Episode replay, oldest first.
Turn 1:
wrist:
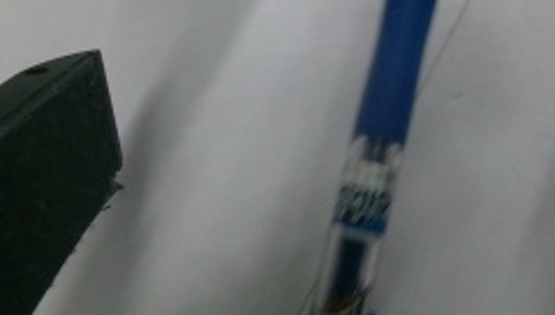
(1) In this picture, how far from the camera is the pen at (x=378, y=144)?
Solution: 4.2 inches
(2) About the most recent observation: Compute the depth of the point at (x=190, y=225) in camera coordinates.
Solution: 4.5 inches
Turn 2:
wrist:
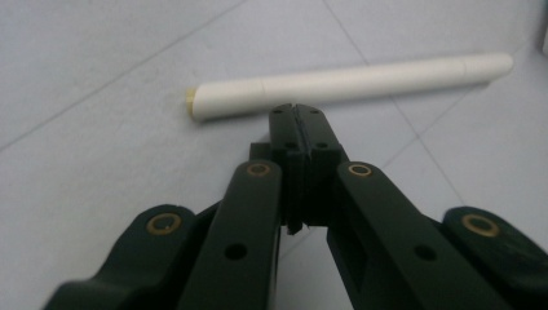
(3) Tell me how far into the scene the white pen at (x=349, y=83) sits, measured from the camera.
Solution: 4.7 inches
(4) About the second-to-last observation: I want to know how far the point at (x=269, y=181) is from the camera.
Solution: 4.5 inches
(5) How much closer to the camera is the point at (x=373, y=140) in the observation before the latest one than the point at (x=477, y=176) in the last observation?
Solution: 1.0 inches
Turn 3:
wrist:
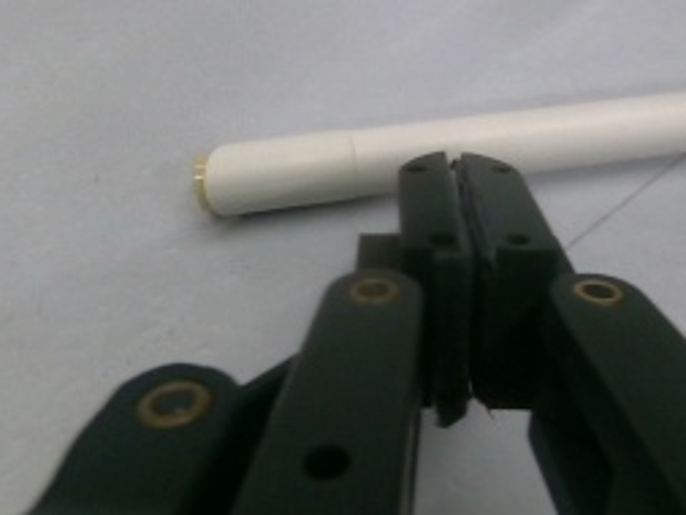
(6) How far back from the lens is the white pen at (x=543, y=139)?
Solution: 4.5 inches
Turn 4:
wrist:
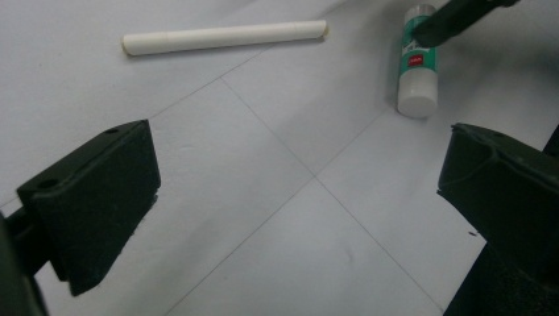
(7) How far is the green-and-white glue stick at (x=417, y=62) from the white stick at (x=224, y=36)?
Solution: 5.5 inches
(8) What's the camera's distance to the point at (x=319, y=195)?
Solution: 6.9 inches
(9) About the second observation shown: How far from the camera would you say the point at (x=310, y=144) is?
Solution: 3.2 inches
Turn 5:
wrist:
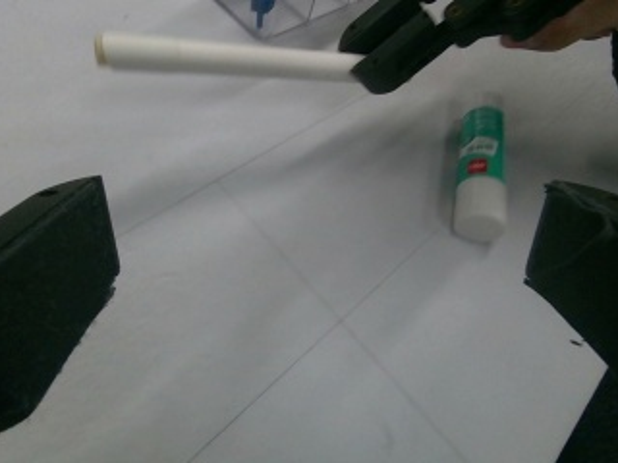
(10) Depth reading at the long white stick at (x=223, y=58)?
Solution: 6.8 inches
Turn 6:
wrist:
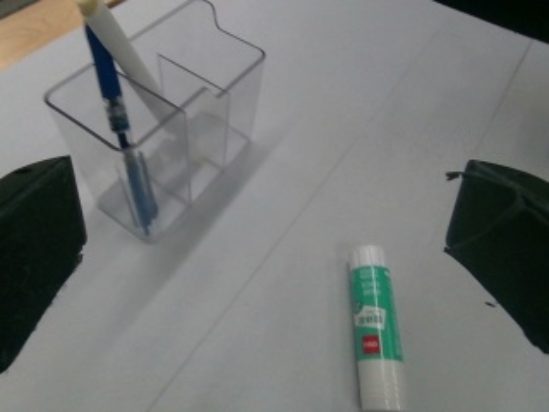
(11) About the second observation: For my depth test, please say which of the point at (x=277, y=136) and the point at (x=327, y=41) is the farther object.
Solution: The point at (x=327, y=41)
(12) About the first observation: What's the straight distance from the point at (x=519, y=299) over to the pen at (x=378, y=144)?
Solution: 1.9 inches
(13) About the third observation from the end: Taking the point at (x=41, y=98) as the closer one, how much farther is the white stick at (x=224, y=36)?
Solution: 1.4 inches
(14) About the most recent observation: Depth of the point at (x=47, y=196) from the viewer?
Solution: 2.7 inches
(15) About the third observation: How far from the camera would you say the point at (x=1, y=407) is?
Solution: 4.2 inches
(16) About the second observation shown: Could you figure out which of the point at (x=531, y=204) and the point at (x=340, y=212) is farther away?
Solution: The point at (x=531, y=204)
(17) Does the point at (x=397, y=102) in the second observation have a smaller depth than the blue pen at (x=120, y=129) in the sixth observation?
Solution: Yes
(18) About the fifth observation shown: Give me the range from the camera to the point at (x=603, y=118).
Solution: 12.7 inches
